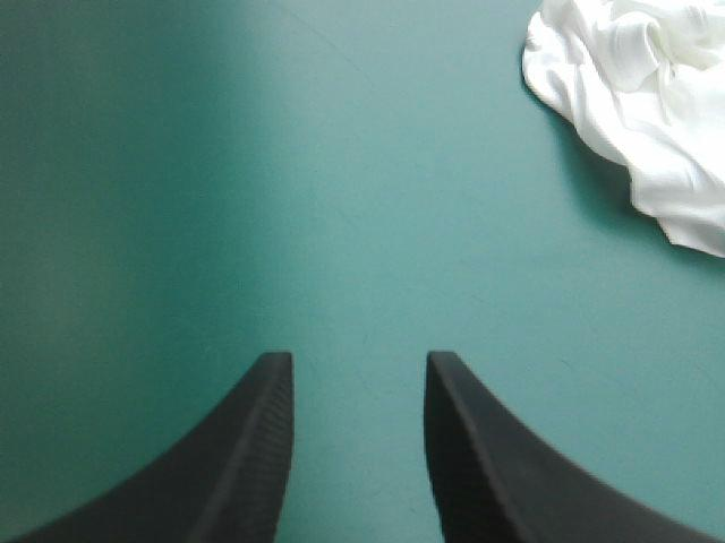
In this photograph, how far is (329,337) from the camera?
0.315 m

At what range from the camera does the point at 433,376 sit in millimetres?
107

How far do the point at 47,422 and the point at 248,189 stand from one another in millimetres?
174

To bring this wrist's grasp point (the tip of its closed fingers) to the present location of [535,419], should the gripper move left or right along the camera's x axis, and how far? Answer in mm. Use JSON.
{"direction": "right", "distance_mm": 92}

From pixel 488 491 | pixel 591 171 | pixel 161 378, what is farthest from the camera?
pixel 591 171

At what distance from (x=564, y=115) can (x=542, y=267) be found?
0.138m

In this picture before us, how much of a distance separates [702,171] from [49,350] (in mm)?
389

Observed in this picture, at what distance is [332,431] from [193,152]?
0.694 ft

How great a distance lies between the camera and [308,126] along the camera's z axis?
405 millimetres

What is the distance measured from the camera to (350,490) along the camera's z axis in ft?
0.892

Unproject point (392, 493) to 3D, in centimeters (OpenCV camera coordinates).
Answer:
(1.7, 12.1, 27.2)

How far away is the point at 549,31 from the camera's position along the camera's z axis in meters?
0.461

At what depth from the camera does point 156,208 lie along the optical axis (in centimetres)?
35.6

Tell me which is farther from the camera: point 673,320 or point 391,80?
point 391,80

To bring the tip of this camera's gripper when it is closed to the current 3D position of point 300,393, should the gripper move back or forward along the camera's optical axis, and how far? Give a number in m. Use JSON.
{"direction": "forward", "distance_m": 0.176}

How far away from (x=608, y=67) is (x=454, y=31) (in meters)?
0.129

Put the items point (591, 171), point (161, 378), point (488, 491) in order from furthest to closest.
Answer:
point (591, 171) > point (161, 378) > point (488, 491)

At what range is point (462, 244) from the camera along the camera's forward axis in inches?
14.02

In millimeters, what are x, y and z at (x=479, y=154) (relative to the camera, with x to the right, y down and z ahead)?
(87, -64, 400)

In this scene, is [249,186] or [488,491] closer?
[488,491]

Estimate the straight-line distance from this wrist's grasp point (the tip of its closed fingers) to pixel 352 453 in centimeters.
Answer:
17.7

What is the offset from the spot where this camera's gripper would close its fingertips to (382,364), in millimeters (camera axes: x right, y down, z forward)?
(12, 35, 188)

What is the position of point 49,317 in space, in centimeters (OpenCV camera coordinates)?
(-17.0, 4.1, 31.2)

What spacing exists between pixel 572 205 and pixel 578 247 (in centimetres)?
3.4

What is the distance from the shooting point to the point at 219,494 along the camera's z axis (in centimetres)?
6.7

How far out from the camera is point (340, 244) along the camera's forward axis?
350 mm
